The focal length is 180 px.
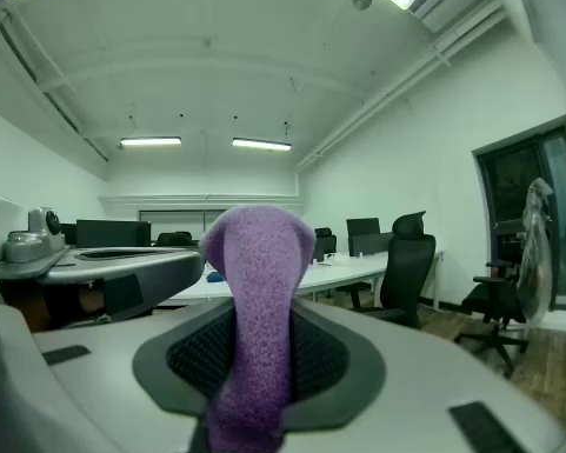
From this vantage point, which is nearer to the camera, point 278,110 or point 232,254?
point 232,254

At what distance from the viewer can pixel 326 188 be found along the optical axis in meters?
3.899

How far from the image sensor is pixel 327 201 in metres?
3.888

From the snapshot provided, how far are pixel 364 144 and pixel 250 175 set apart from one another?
107.38 inches

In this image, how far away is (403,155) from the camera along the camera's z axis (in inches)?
87.67

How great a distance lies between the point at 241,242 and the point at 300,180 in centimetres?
479.1

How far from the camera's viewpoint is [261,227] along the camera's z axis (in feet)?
0.346

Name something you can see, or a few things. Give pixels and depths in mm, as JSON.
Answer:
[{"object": "cloth", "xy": [257, 300], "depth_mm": 87}]

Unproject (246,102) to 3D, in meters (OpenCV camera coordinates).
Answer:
(-0.608, -2.202, 2.693)

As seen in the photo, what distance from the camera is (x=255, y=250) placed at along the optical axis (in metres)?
0.100

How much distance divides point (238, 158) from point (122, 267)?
4633 mm

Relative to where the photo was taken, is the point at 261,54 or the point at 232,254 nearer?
the point at 232,254

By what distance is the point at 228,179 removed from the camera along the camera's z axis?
164.00 inches

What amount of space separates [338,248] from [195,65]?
13.129ft

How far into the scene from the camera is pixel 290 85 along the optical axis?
238.9 centimetres

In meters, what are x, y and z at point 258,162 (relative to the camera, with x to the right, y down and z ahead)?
(-0.622, -1.648, 4.388)

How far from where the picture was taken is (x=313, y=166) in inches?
166.53

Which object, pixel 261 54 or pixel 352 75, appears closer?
pixel 261 54
